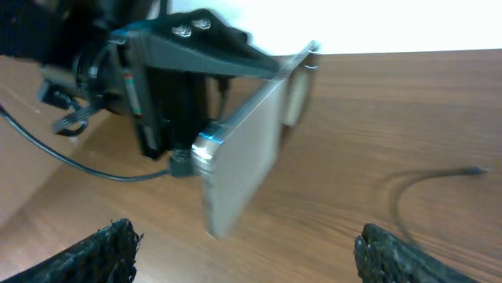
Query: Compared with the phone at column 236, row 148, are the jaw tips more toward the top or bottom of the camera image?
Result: Bottom
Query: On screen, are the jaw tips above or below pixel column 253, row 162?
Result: Below
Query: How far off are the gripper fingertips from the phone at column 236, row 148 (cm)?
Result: About 4.2 centimeters
